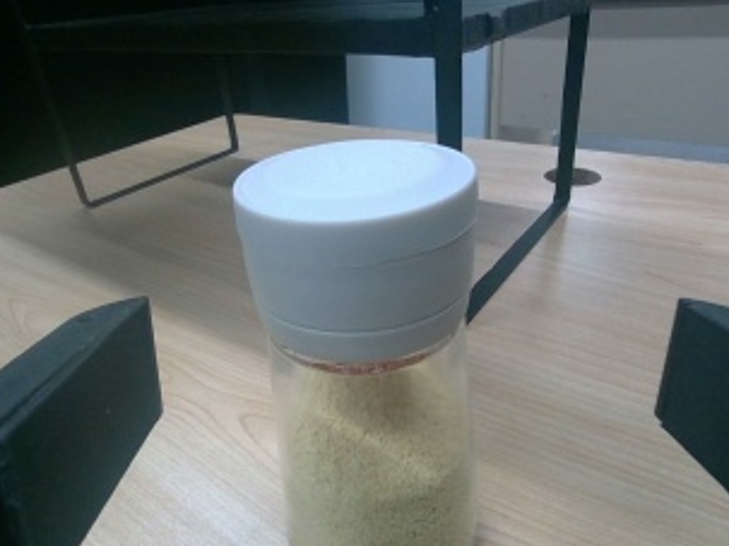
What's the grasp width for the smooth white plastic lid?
53 mm.
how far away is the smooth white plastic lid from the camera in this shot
108 mm.
